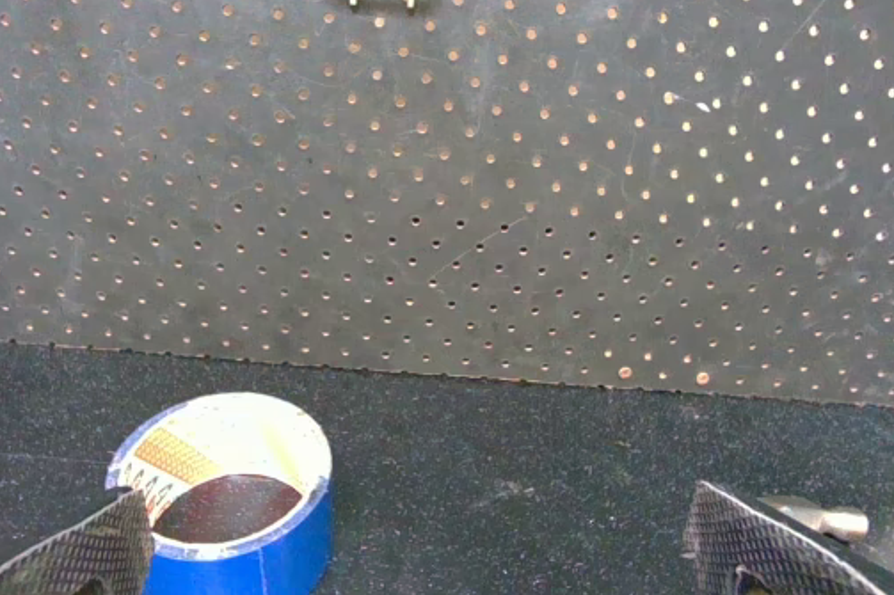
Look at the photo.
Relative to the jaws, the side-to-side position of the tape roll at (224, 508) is 10 cm left.
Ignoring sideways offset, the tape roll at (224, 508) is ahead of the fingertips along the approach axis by 13 cm.
